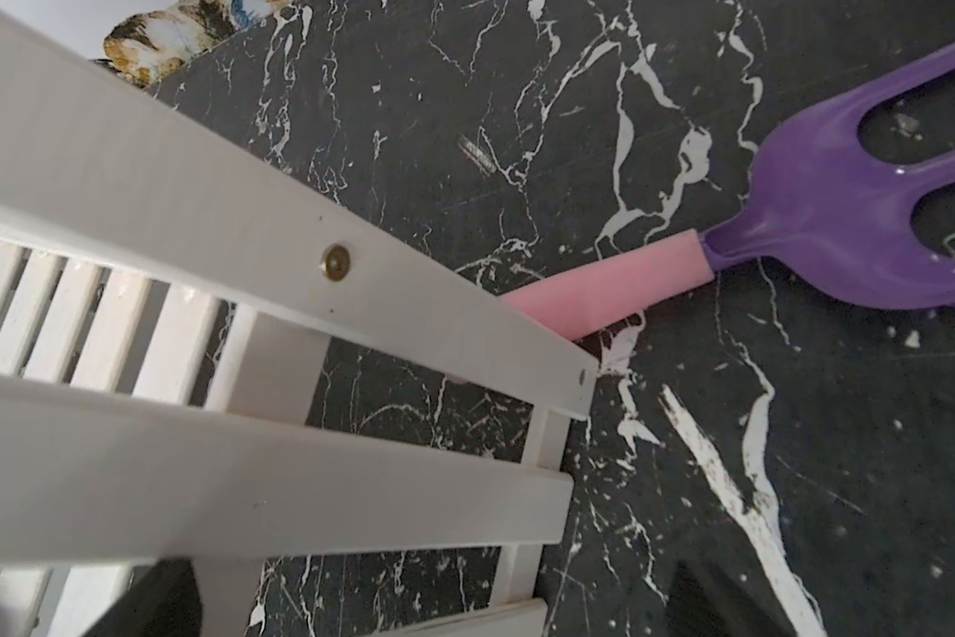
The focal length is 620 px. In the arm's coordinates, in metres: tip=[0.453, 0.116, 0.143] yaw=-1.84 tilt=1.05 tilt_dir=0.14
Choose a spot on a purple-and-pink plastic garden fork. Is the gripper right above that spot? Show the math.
Purple-and-pink plastic garden fork: at (828, 204)
Going straight down, the gripper lands at: (668, 583)
Gap right in the image ≈ 0.067 m
Gap up in the image ≈ 0.096 m
Image right, in the arm's axes = (cos(yaw), sin(yaw)) = (cos(-1.84), sin(-1.84)) = (-0.266, -0.964)
Image up, in the arm's axes = (-sin(yaw), cos(yaw)) = (0.964, -0.266)
Move = gap right · image right + gap up · image up = 0.067 · (-0.266, -0.964) + 0.096 · (0.964, -0.266) = (0.075, -0.090) m
New position = tip + move = (0.453, 0.116) + (0.075, -0.090) = (0.528, 0.026) m
Distance to move = √(0.075² + (-0.090)²) = 0.117 m
Lined up (within 0.02 m)? 0.117 ≥ 0.02, so no
